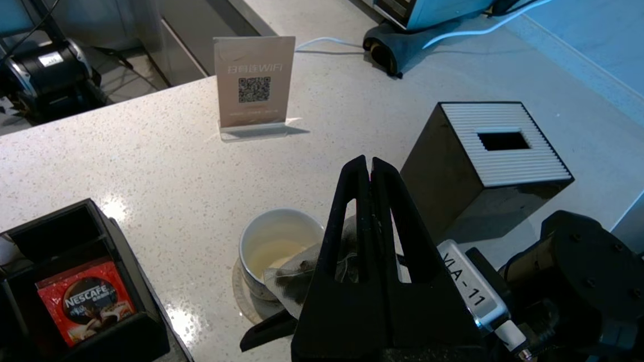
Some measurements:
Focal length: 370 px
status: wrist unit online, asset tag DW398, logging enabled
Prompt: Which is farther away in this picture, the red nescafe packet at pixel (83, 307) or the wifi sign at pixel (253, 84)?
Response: the wifi sign

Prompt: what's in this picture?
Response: A black gripper holds what looks like a tea bag by a white cup on a speckled counter, with a QR code sign, a tissue box and a tray with a Nescafe packet around it.

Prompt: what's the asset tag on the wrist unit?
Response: The wrist unit's asset tag is DW398.

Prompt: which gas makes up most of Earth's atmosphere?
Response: Nitrogen

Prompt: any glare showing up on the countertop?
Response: Yes, near the black tray

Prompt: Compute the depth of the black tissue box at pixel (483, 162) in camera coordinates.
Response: ~410 mm

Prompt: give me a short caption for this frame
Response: Black gripper over a speckled countertop

